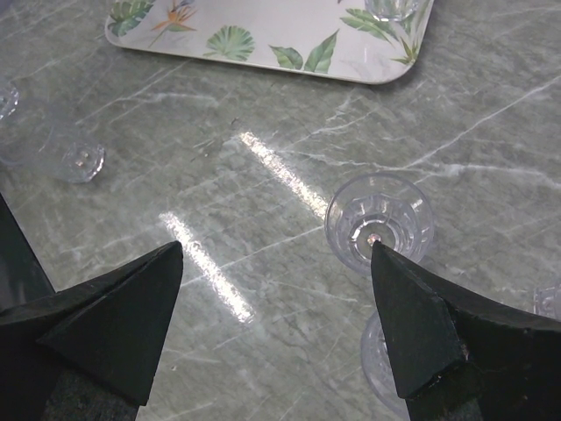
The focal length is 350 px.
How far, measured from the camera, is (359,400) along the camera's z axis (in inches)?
12.58

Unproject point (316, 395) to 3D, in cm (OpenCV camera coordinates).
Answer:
(2.8, 17.9, 32.9)

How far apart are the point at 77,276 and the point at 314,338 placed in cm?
30.2

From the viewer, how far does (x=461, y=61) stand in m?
0.384

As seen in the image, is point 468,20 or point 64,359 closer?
point 64,359

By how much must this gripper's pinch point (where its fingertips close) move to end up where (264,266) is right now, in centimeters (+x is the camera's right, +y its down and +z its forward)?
(-1.9, 4.4, 22.4)

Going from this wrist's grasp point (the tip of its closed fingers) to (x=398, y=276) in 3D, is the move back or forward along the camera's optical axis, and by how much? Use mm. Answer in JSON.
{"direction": "back", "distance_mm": 39}

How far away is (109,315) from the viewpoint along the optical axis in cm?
8.9

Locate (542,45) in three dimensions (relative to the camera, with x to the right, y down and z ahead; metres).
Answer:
(0.275, -0.176, 0.368)

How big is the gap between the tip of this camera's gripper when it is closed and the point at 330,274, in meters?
0.218

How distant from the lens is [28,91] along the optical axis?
21.01 inches

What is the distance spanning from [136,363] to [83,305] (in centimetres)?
3.4

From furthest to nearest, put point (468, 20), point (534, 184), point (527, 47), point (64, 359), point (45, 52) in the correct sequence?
point (45, 52) > point (468, 20) > point (527, 47) > point (534, 184) > point (64, 359)

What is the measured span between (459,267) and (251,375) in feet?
0.761

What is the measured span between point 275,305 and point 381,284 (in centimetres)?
24.6

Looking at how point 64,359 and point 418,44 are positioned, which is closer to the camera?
point 64,359

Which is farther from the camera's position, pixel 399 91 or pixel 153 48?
pixel 153 48

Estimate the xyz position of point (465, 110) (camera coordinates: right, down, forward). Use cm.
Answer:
(19.2, -10.5, 36.9)

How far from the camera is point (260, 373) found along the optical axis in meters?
0.346

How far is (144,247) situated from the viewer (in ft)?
1.357

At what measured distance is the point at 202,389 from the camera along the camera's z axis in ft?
1.162

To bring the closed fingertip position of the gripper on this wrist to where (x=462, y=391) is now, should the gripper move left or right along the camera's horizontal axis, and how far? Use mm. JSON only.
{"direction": "right", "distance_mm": 42}

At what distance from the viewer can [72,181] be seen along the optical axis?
0.465 metres

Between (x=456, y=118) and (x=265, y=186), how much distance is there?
221 millimetres

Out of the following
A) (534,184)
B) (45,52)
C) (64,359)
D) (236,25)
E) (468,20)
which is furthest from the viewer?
(45,52)

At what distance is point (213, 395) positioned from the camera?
0.350 metres

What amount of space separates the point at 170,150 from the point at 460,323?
0.426 meters
